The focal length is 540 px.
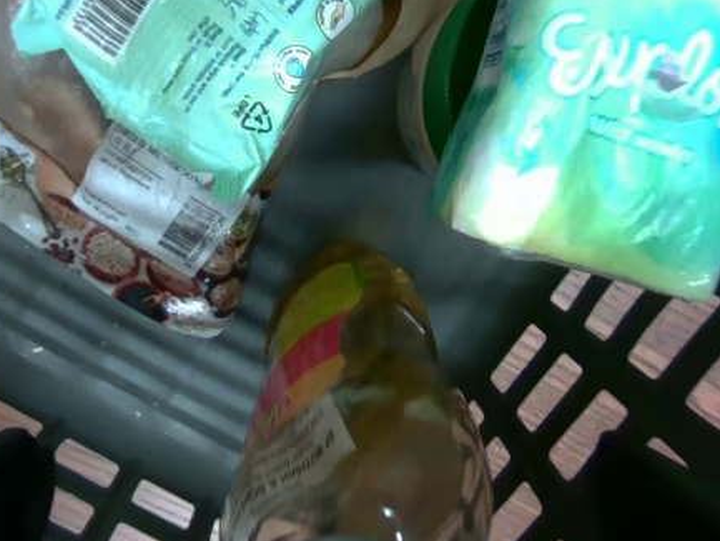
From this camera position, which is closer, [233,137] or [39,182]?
[233,137]

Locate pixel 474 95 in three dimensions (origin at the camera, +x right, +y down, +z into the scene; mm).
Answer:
(23, -35, 112)

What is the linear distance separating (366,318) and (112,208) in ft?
0.334

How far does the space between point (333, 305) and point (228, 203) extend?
0.191 ft

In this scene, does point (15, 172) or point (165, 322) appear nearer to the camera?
point (15, 172)

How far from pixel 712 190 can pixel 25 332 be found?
243 mm

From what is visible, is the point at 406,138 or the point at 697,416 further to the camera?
the point at 406,138

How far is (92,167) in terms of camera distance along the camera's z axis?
170mm

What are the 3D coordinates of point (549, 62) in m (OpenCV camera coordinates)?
(0.031, -0.035, 0.093)

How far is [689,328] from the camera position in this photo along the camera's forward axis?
0.499ft

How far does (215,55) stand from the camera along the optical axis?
0.485 feet

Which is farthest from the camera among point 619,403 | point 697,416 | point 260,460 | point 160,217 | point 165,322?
point 165,322

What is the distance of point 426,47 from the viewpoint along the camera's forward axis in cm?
15.2

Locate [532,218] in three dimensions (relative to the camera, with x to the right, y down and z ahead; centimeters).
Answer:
(3.1, -0.9, 10.3)

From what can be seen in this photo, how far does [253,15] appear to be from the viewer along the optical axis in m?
0.149

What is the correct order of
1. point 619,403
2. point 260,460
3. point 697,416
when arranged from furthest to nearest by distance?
point 619,403 > point 697,416 > point 260,460

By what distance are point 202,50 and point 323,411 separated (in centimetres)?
10.7

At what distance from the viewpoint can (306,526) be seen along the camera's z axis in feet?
0.278

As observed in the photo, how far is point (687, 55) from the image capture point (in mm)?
95

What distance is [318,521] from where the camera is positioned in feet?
0.278

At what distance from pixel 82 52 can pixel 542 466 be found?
0.603 feet

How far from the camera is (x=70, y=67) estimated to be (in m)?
0.160

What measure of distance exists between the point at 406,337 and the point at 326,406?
0.038 m
